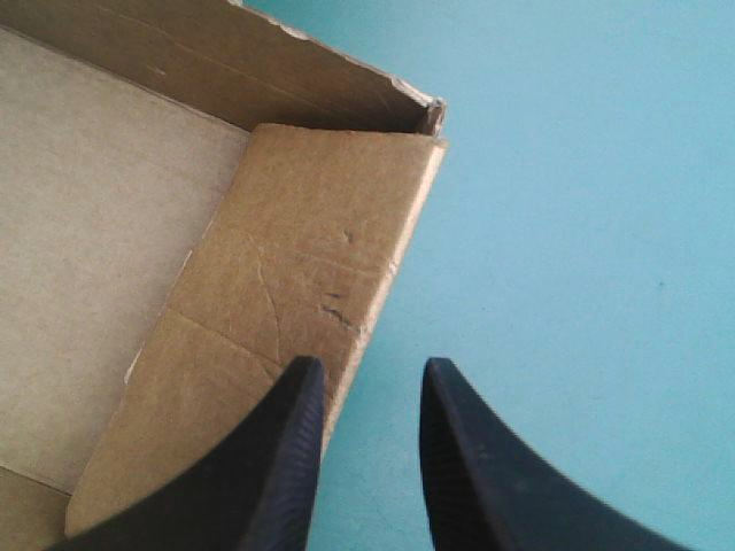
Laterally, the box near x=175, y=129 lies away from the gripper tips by 9.3 centimeters to the left.
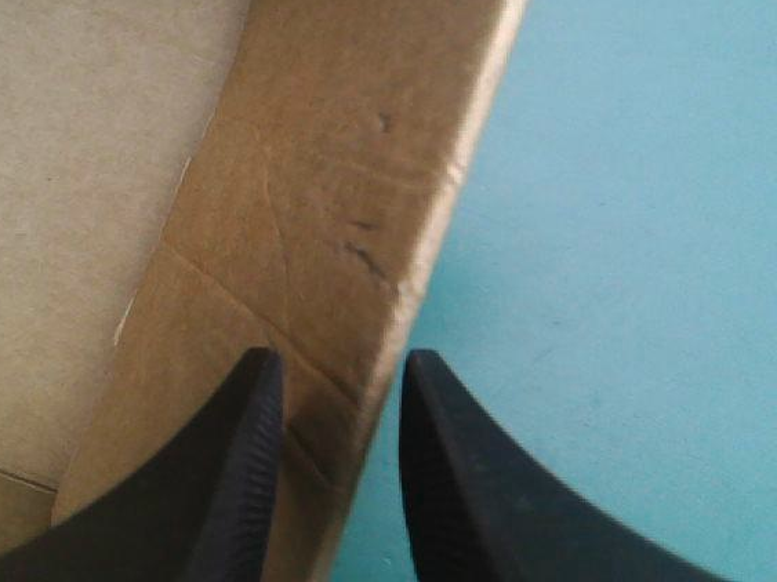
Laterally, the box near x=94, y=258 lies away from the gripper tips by 7.6 centimeters to the left.
